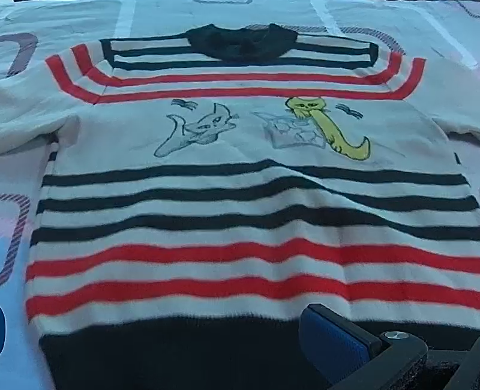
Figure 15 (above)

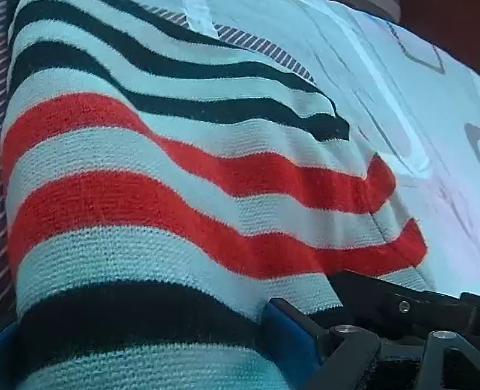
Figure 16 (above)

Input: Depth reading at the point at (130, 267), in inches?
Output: 4.1 in.
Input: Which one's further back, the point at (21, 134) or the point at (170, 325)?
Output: The point at (21, 134).
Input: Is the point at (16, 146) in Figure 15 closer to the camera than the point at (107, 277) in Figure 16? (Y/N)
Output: N.
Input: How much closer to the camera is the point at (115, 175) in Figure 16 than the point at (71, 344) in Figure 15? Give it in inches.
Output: 6.4 in.
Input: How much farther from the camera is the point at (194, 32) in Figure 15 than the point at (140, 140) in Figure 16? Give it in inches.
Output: 18.7 in.
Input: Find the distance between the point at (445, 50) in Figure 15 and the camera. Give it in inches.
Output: 26.7 in.
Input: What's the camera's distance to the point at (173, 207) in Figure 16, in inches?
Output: 5.0 in.
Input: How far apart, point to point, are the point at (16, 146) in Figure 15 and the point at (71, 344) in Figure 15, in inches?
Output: 9.7 in.
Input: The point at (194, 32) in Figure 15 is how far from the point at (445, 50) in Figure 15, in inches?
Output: 16.7 in.
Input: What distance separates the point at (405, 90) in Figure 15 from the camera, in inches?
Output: 21.5 in.
